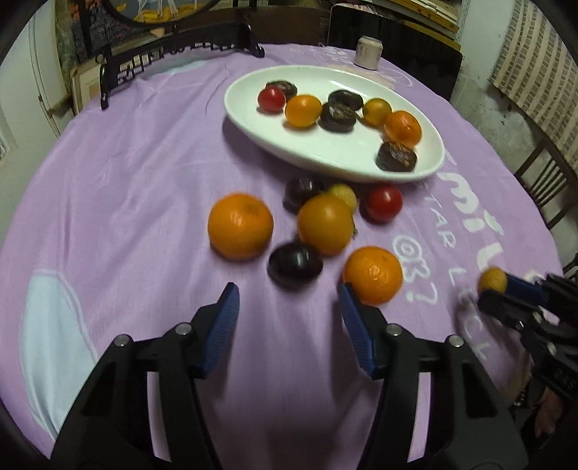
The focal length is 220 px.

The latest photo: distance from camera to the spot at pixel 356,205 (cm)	15.9
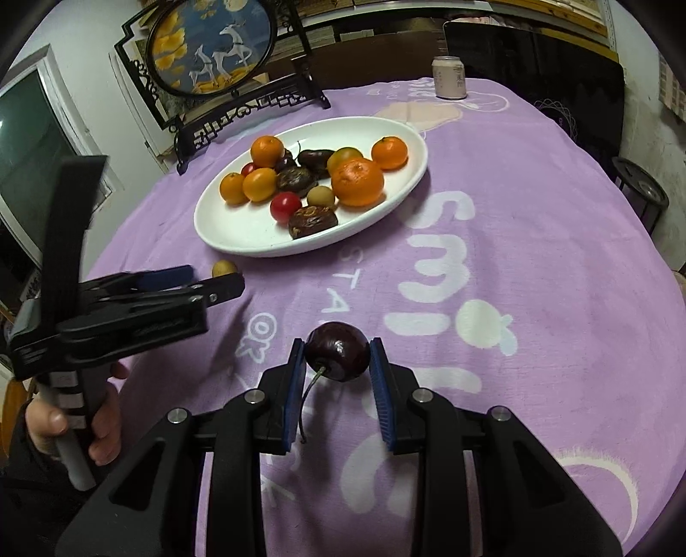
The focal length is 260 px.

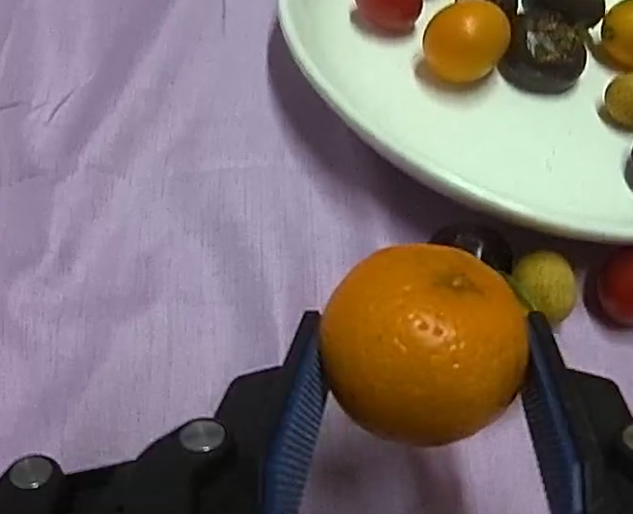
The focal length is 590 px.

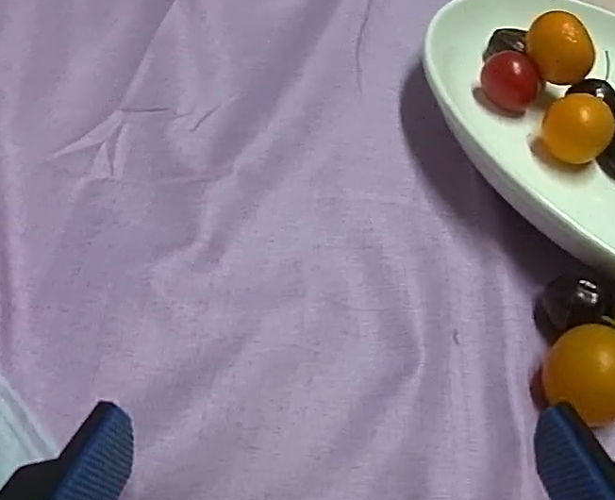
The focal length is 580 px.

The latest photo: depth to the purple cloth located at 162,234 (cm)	21.8
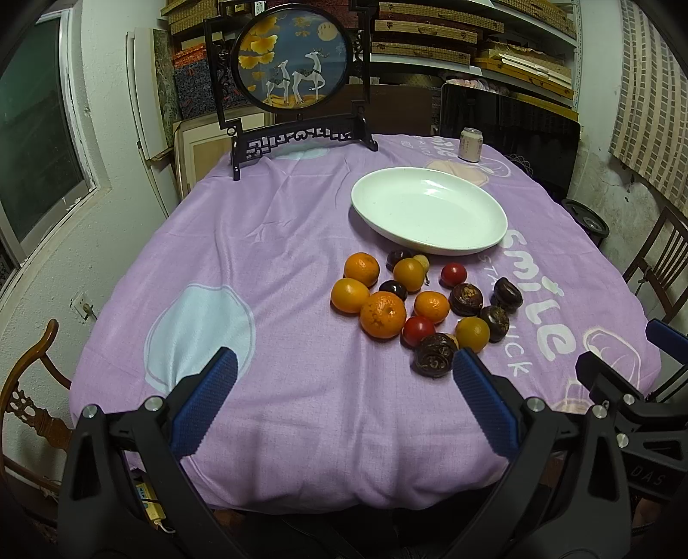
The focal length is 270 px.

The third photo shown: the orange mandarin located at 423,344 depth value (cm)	9.7
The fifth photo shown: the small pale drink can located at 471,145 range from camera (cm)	59.3
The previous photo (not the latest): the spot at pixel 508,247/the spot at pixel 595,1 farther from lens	spot at pixel 595,1
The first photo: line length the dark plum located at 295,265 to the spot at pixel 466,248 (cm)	17.1
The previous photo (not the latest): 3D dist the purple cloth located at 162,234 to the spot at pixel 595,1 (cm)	44.2
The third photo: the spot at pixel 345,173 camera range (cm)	22.7
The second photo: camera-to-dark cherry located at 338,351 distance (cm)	11.2
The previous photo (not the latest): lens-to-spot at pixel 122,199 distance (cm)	22.7
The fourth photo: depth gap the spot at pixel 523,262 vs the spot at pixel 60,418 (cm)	6.7
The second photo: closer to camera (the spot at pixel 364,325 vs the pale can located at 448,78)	spot at pixel 364,325
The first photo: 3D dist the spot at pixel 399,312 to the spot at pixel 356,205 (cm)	8.3
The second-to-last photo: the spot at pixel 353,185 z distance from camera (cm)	24.8
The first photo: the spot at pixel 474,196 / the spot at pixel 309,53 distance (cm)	52.2
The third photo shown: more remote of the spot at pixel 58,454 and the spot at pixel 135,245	spot at pixel 135,245
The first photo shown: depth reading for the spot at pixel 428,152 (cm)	20.2
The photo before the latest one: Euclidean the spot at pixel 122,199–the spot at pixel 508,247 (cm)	16.3
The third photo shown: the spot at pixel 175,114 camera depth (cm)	23.7
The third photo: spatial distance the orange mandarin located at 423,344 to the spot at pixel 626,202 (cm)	16.2
